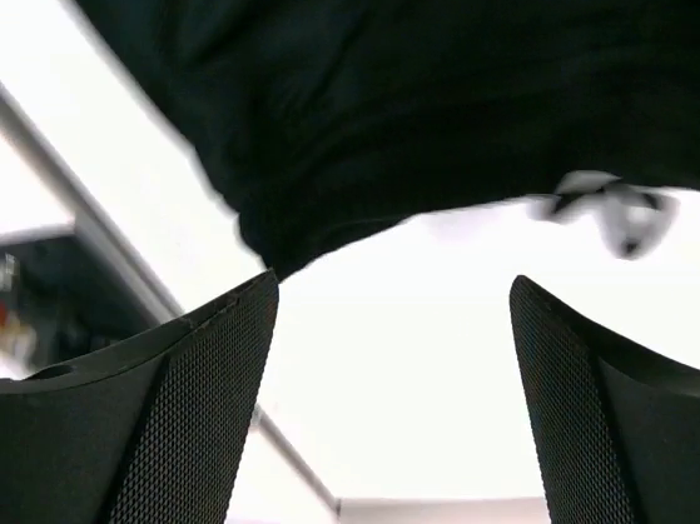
**With 4.2 inches more along my pointing direction, would I still be short of the fabric located at (360, 76)?**
No

**With 3 inches more along my pointing direction, would I still be short of the drawstring?**
No

**If the gripper were to line up with the drawstring, would it shift left or right?**
Right

**Where's the fabric located at (360, 76) relative to the claw, left or right?**
Left

